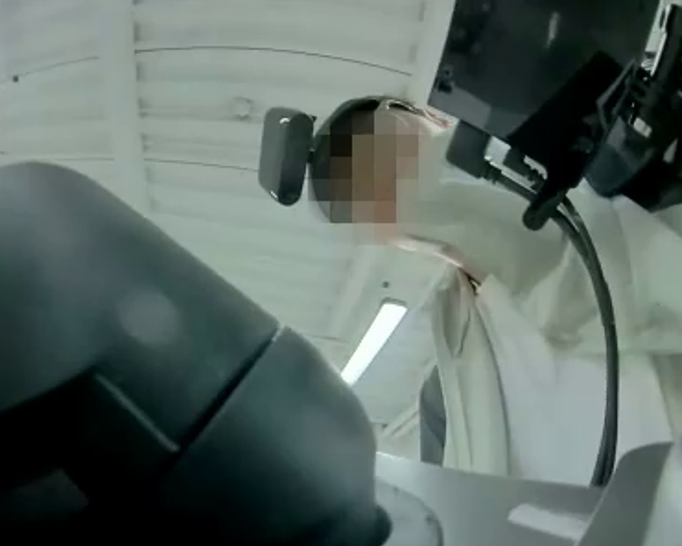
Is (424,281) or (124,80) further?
(424,281)

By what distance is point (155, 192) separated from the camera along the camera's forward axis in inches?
69.36

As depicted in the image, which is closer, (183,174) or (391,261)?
(183,174)

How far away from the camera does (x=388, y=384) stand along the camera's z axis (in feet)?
10.98

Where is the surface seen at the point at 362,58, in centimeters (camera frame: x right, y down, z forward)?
(19.2, -120.1, 144.0)

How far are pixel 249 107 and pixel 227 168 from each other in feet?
1.42

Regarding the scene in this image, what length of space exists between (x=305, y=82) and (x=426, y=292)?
6.044 feet

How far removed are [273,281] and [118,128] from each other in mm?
1707

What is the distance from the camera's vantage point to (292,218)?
2017 mm

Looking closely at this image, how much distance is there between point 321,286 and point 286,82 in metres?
1.56

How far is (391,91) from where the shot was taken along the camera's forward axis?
156.1 centimetres

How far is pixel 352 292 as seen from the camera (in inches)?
96.54

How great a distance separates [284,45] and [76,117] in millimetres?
1548

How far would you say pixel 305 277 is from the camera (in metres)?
2.35

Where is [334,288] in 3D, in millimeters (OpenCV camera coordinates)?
(-52, 133, 2432)

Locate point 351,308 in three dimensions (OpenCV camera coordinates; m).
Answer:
(0.097, 0.322, 2.572)

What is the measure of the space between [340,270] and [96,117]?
219.5 centimetres

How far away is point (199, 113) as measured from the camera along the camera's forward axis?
4.918 ft

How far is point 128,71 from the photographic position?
1211mm

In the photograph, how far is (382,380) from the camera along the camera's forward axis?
329.4 centimetres

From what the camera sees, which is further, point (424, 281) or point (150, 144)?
point (424, 281)
